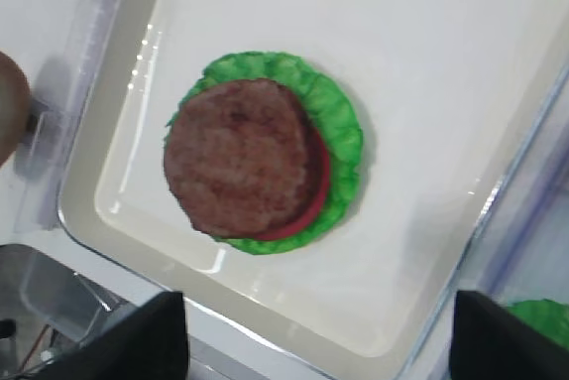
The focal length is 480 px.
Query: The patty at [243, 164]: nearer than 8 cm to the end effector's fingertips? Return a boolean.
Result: false
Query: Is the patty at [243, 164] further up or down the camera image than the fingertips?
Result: up
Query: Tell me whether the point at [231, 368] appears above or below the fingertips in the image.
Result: below
